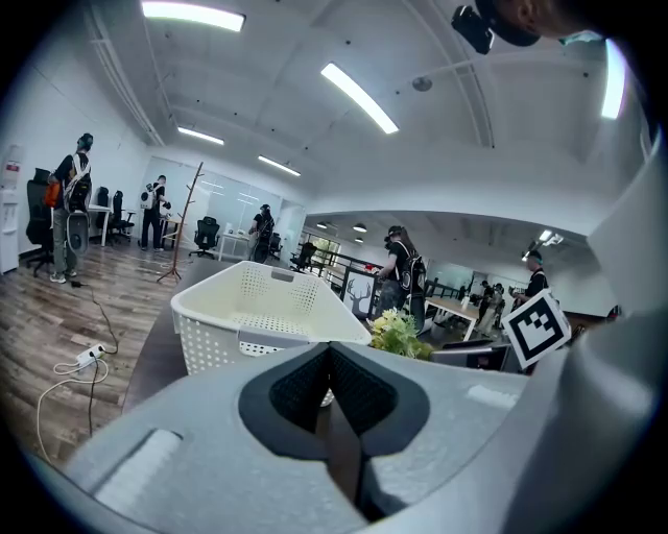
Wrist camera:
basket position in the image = (256, 314)
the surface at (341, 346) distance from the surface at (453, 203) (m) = 2.91
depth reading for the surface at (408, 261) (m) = 1.62
